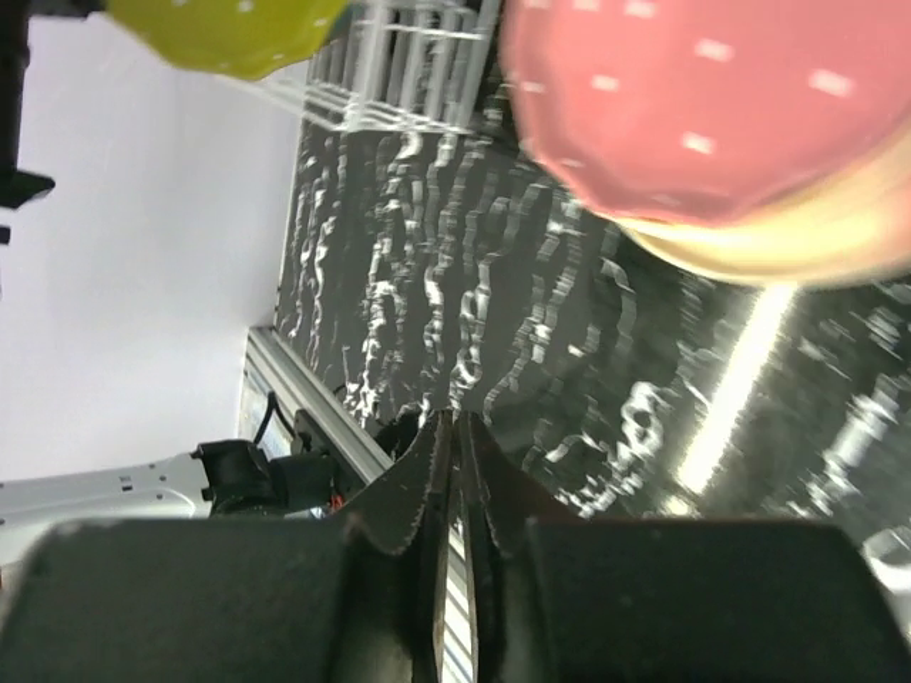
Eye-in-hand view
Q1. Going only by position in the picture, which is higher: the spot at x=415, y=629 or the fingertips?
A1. The fingertips.

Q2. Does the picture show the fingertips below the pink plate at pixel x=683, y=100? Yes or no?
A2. Yes.

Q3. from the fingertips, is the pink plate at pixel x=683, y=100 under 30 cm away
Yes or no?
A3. Yes.

